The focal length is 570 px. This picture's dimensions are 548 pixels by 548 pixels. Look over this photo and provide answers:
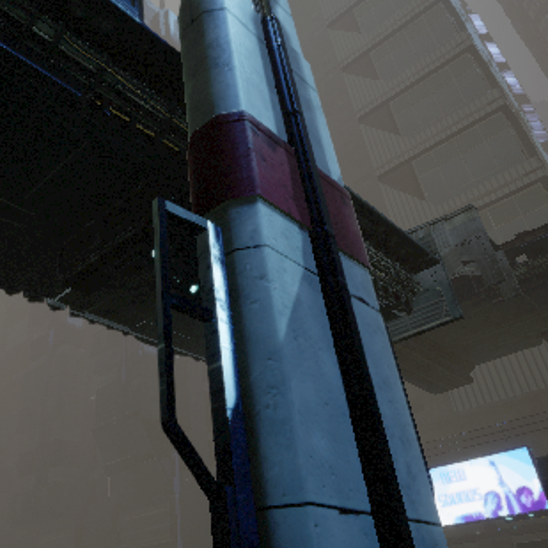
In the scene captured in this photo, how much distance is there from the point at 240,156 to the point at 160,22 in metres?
74.9

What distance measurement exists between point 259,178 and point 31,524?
2102 inches

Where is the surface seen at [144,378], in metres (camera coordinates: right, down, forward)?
(-10.56, 8.34, 44.83)

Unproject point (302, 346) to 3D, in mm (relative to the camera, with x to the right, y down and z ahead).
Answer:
(188, 554, 4535)

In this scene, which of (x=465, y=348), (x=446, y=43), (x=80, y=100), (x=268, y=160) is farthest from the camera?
(x=446, y=43)

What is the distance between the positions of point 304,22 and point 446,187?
24362mm

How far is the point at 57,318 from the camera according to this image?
189 ft

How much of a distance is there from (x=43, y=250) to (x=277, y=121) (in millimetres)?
4554

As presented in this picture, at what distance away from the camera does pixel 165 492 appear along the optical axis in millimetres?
43337

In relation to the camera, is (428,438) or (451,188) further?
(451,188)

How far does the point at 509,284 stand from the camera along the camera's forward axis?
1799cm

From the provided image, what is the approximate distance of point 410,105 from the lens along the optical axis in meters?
43.2

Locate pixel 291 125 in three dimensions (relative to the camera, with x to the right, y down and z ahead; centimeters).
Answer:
(16, -167, 638)

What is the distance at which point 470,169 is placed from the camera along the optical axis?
38.5 meters

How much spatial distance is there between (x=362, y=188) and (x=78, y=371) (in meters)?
32.2

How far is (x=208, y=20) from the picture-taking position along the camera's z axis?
6429mm

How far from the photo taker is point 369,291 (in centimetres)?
617

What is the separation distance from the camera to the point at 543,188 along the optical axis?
3582 centimetres

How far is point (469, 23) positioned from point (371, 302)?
52.6 m

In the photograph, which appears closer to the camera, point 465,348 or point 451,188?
point 465,348

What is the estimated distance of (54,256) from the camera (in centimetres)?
872

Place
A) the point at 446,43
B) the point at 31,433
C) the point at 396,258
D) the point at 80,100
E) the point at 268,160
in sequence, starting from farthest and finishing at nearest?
the point at 31,433 > the point at 446,43 > the point at 396,258 > the point at 80,100 > the point at 268,160

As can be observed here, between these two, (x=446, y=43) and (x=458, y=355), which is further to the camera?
(x=446, y=43)
